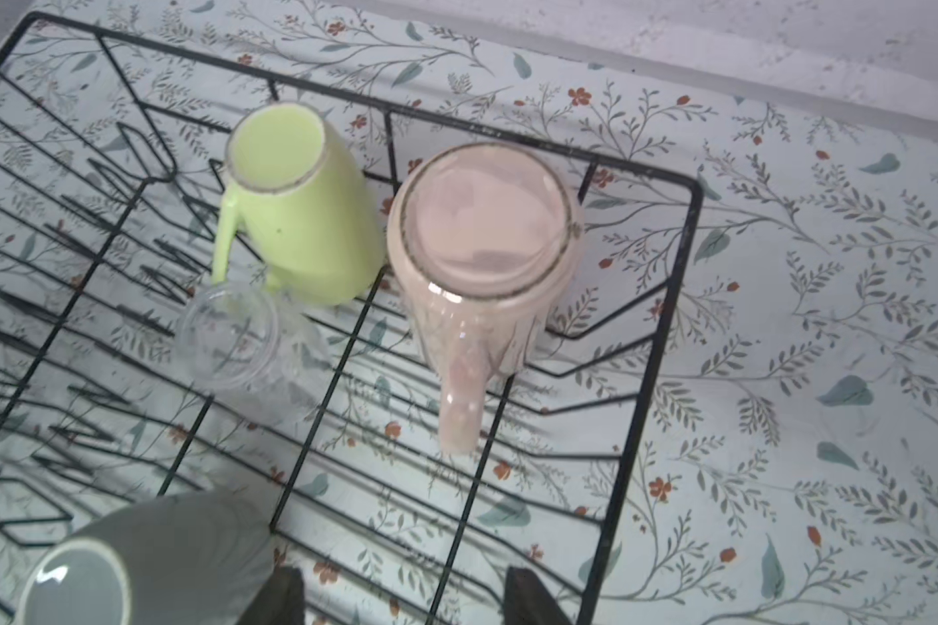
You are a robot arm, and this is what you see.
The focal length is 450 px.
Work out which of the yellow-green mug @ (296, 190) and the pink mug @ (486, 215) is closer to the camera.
pink mug
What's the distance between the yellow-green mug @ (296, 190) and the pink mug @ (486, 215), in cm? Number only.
9.9
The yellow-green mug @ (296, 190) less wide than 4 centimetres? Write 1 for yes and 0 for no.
0
